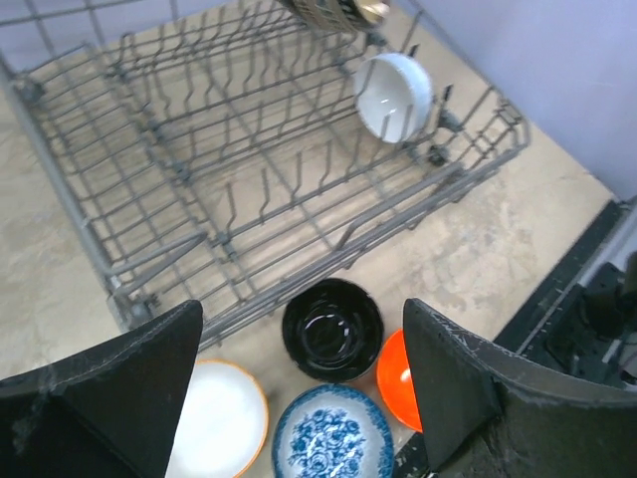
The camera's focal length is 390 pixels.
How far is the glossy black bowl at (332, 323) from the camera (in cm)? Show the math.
Actual size: about 10.8 cm
Edges: (291, 358), (376, 307)
Size in the image = sqrt((376 - 291)^2 + (358 - 307)^2) = 99 px
Depth = focal length * actual size / size in the image = 390 * 10.8 / 99 = 42.5 cm
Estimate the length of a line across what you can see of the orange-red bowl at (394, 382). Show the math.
Actual size: about 8.4 cm
Edges: (386, 341), (403, 424)
Size in the image = sqrt((403 - 386)^2 + (424 - 341)^2) = 85 px
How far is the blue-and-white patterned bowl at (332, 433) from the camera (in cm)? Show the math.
Actual size: about 11.2 cm
Edges: (276, 431), (389, 431)
Size in the image = 389 - 276 = 113 px
Depth = focal length * actual size / size in the image = 390 * 11.2 / 113 = 38.7 cm
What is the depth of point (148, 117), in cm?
53.8
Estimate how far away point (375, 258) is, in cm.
52.4
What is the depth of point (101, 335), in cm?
41.5
